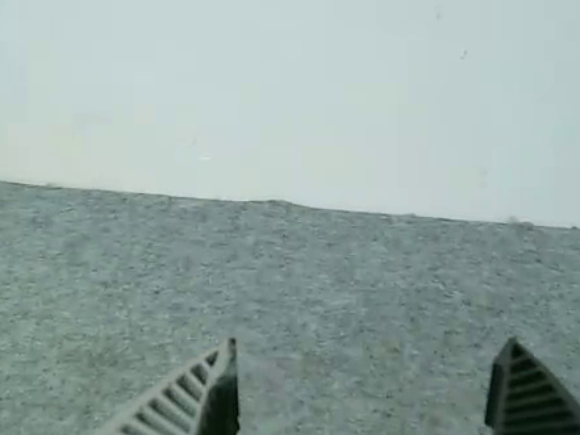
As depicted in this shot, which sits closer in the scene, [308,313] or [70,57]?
[308,313]

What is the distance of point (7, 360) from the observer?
0.28 meters

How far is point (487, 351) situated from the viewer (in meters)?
0.30

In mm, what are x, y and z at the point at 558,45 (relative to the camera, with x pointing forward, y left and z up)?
(340, -151, 97)

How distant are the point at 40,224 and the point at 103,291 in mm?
78

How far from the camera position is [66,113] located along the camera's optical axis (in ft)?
1.31

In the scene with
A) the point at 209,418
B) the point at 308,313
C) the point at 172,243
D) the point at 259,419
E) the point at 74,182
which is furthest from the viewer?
the point at 74,182

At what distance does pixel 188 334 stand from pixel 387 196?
0.17 metres

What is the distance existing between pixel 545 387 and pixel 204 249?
267 mm

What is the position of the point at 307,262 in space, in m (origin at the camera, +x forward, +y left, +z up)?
(0.346, -0.010, -0.026)

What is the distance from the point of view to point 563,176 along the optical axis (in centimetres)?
37.7

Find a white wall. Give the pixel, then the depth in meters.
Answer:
(303, 54), 0.361 meters

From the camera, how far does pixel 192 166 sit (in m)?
0.40

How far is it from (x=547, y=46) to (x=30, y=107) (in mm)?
322

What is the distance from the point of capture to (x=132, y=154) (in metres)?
0.41

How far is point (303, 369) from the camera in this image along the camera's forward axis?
0.28 meters

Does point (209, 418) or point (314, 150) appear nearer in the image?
point (209, 418)

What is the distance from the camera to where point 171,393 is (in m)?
0.10
